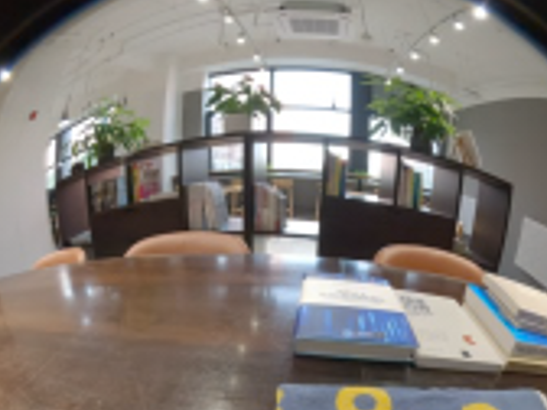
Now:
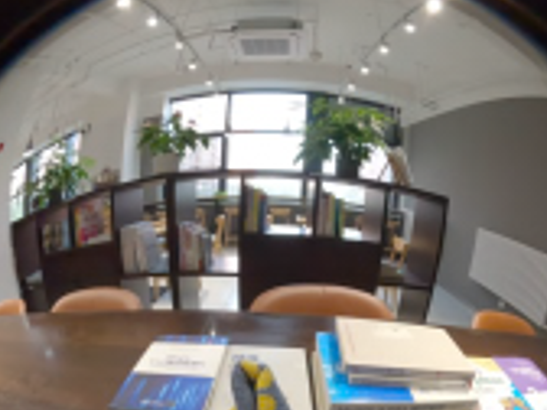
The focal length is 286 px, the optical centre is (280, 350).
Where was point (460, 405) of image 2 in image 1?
out of view
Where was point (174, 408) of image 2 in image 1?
[387, 339]
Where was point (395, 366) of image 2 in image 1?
[545, 316]
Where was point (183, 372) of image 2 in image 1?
[369, 306]
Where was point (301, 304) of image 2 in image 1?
[418, 262]
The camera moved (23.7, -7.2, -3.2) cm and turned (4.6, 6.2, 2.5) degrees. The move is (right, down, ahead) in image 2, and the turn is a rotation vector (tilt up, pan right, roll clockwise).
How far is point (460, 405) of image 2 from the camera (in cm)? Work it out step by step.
In image 1: out of view, so can't triangulate
Estimated depth: about 37.9 cm
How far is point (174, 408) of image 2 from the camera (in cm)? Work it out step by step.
In image 1: (387, 339)
Lens distortion: too large to triangulate
Estimated depth: about 37.2 cm
